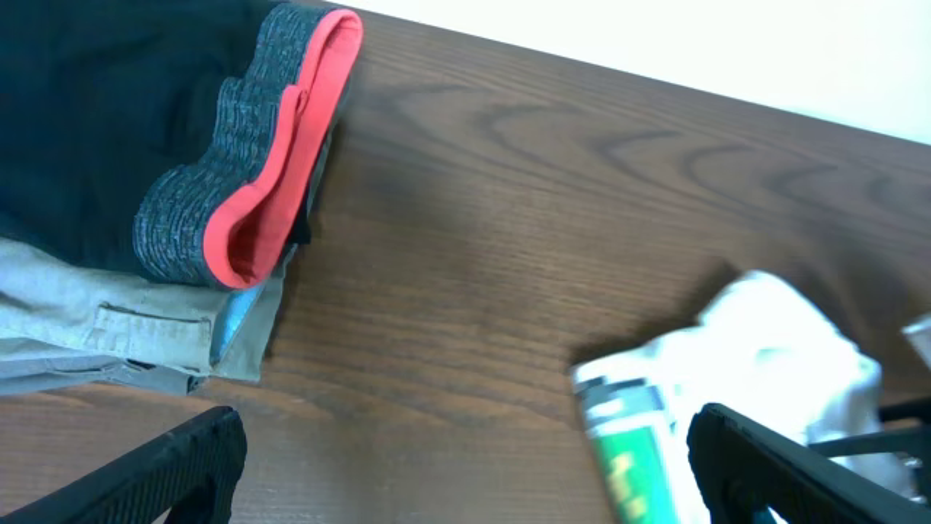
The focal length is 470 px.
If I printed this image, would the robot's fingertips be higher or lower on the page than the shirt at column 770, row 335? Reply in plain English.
The robot's fingertips are lower in the image.
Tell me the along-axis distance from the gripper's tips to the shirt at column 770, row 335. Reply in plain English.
The approach depth from the fingertips to the shirt is about 23.4 cm.
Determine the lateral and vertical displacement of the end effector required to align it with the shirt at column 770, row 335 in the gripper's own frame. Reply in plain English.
The in-plane displacement from the gripper axis to the shirt at column 770, row 335 amounts to 23.5 cm to the right and 14.0 cm down.
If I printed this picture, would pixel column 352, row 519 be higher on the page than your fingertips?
No.
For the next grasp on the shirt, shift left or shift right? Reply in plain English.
The side of the gripper that the shirt is on is the right.
